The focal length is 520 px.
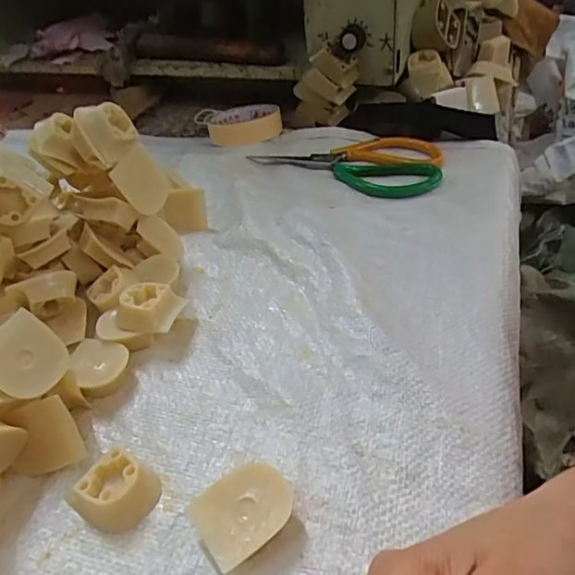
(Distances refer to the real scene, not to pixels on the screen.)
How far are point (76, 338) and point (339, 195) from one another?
10.29 inches

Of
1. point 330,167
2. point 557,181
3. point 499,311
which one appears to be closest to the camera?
point 499,311

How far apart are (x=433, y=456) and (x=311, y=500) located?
6.9 cm

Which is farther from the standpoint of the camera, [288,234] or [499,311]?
[288,234]

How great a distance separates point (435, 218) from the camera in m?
0.44

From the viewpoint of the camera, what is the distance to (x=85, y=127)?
367 millimetres

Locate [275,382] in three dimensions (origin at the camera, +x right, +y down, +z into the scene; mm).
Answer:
(-8, 59, 323)

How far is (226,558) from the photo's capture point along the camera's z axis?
0.779 feet

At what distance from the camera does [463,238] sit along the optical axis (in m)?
0.42

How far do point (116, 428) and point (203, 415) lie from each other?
53 millimetres

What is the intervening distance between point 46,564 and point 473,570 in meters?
0.20

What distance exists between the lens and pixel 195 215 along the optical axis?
46.4 cm

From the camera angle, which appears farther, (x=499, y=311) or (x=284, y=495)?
(x=499, y=311)

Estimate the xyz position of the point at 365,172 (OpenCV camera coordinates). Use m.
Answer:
(0.076, -0.112, 0.501)

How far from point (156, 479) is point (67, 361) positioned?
0.09 metres

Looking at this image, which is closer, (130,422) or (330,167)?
(130,422)

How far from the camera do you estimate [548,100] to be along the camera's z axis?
121.1cm

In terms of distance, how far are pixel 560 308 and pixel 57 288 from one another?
0.84m

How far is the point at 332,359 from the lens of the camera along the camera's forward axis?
1.100 feet

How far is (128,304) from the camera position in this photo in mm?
348

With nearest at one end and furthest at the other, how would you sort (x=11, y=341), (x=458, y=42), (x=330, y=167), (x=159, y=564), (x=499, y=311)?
(x=159, y=564) < (x=11, y=341) < (x=499, y=311) < (x=330, y=167) < (x=458, y=42)

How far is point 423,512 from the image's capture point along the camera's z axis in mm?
256

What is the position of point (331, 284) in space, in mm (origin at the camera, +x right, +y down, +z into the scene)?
(32, -2, 378)
